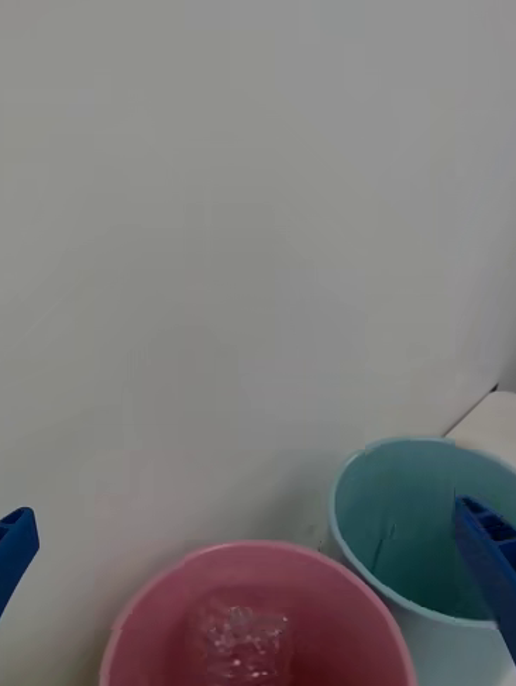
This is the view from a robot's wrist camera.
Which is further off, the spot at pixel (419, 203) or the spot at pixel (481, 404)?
In this photo, of the spot at pixel (419, 203) and the spot at pixel (481, 404), the more distant one is the spot at pixel (481, 404).
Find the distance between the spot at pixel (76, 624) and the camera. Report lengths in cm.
From the look of it, the spot at pixel (76, 624) is 35.2 cm from the camera.
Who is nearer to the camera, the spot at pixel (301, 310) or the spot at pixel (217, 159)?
Between the spot at pixel (301, 310) and the spot at pixel (217, 159), the lens is nearest to the spot at pixel (217, 159).
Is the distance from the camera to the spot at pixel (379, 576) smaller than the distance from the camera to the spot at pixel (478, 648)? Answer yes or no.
No
